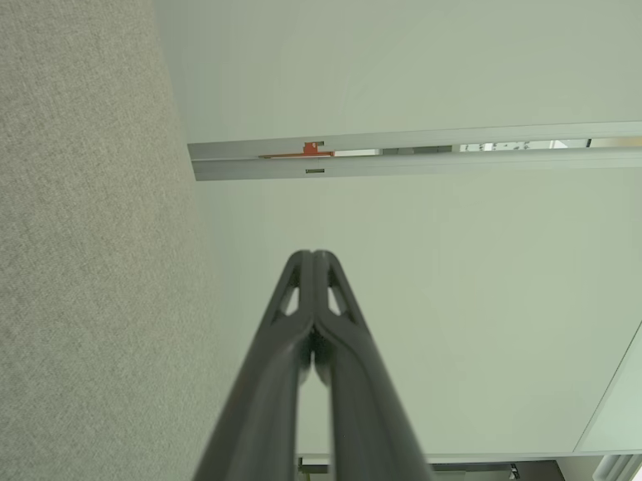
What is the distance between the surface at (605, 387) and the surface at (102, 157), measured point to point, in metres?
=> Roughly 1.271 metres in a straight line.
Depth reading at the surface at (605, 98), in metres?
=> I'd estimate 0.676 metres.
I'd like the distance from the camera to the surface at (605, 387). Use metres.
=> 1.057 metres, roughly.
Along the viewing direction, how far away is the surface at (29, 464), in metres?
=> It's 0.180 metres away.
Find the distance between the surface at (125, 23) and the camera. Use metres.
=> The depth is 0.283 metres.
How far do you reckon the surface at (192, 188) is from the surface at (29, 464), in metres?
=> Roughly 0.283 metres.
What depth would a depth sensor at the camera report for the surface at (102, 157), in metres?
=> It's roughly 0.246 metres from the lens.
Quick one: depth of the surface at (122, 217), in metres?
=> Looks like 0.267 metres.
